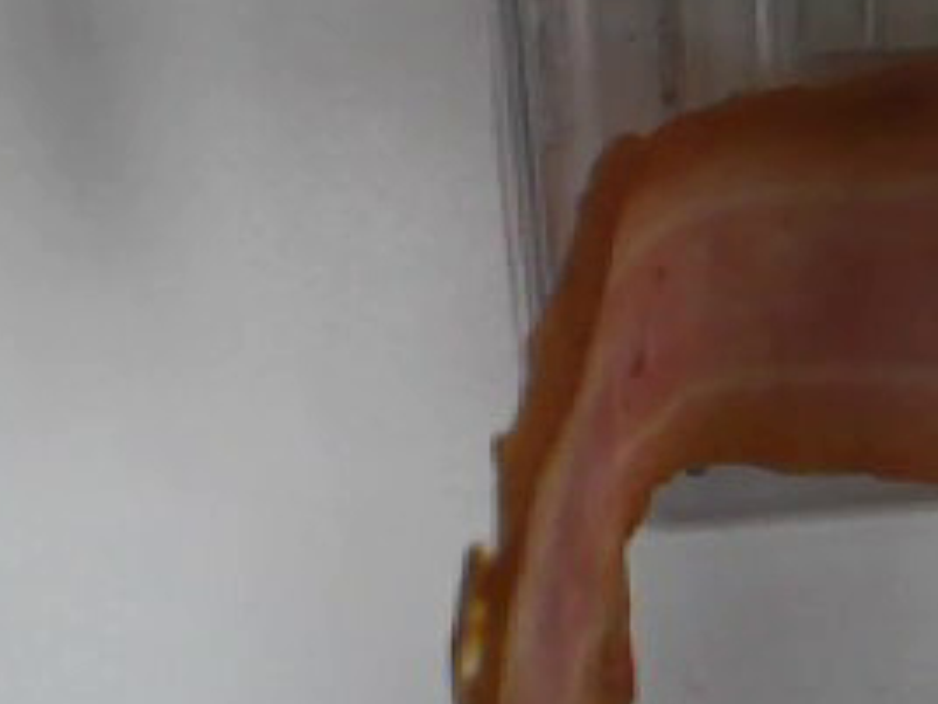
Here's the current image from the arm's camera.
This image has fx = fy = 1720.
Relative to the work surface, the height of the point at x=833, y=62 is 0 centimetres.
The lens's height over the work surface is 18 centimetres.
